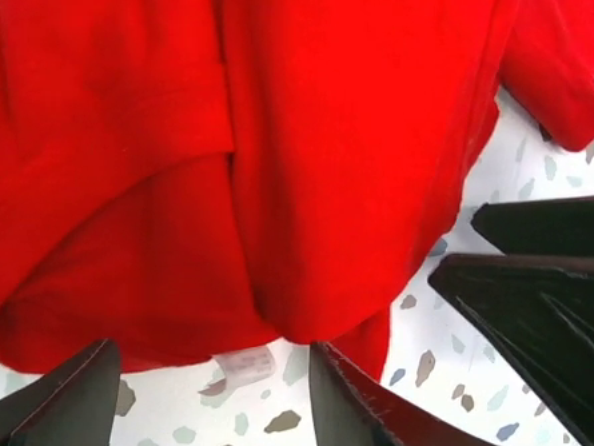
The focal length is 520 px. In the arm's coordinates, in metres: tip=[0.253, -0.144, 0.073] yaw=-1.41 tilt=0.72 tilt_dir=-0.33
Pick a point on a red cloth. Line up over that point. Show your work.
Red cloth: pixel (200, 148)
Where the gripper would land: (176, 316)
Error right in the picture ≈ 0.003 m
Error up in the picture ≈ 0.056 m
Picture right, in the arm's axes = (cos(yaw), sin(yaw)) = (cos(-1.41), sin(-1.41)) = (0.160, -0.987)
Picture up, in the arm's axes = (-sin(yaw), cos(yaw)) = (0.987, 0.160)
Move = error right × picture right + error up × picture up = 0.003 × (0.160, -0.987) + 0.056 × (0.987, 0.160) = (0.056, 0.006) m
Goal = tip + move = (0.253, -0.144) + (0.056, 0.006) = (0.309, -0.138) m
Distance to move = √(0.056² + 0.006²) = 0.056 m
Lined up already (within 0.02 m)? 0.056 ≥ 0.02, so no
